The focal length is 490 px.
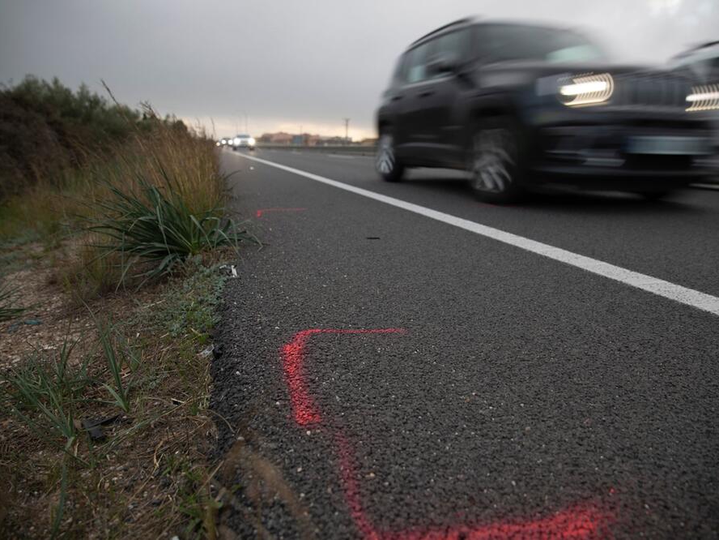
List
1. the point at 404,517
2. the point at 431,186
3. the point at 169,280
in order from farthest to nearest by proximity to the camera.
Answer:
the point at 431,186 > the point at 169,280 > the point at 404,517

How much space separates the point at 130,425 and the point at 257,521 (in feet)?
2.21

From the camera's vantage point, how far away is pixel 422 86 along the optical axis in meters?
6.50

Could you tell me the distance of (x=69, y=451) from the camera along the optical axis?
129cm

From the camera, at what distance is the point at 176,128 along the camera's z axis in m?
5.02

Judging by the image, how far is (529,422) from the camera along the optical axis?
1289 millimetres

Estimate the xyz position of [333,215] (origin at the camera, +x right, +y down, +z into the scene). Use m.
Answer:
(-0.24, -0.50, 4.57)

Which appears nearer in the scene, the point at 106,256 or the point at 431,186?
the point at 106,256

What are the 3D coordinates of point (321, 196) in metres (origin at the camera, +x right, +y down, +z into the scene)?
(-0.46, -0.88, 5.97)

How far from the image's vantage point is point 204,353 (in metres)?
1.79

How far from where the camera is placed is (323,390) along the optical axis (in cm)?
144

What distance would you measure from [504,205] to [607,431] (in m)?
4.00

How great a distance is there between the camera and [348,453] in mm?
1170

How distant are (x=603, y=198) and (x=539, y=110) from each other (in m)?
1.56

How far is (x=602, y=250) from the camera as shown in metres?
3.12

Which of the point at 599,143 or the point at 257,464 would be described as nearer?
the point at 257,464

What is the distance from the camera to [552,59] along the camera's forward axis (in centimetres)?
511

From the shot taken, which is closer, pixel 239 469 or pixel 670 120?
pixel 239 469

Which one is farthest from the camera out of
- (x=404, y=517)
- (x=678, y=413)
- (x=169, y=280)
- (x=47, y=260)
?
(x=47, y=260)

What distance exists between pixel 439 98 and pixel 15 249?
4.92 meters

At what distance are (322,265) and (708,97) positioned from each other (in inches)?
165

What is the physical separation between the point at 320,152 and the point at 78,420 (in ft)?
94.9

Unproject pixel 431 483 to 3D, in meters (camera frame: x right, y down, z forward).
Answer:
(0.16, 0.46, 1.07)
